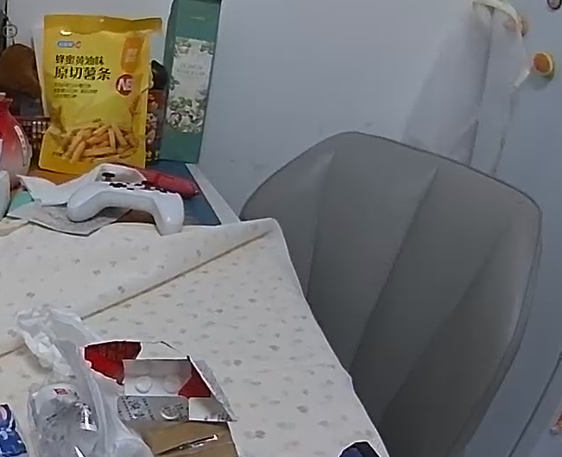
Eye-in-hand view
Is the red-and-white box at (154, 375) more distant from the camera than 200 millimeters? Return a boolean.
true

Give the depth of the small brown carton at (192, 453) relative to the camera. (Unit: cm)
Estimated at 27.5 centimeters.

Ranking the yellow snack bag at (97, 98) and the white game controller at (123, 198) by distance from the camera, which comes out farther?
The yellow snack bag, I'd say.

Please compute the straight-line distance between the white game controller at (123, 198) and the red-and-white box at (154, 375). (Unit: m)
It's about 0.416 meters.

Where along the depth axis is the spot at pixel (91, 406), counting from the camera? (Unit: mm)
Roughly 232 millimeters.

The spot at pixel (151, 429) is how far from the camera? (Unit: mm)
The camera is 283 millimeters from the spot at pixel (151, 429).

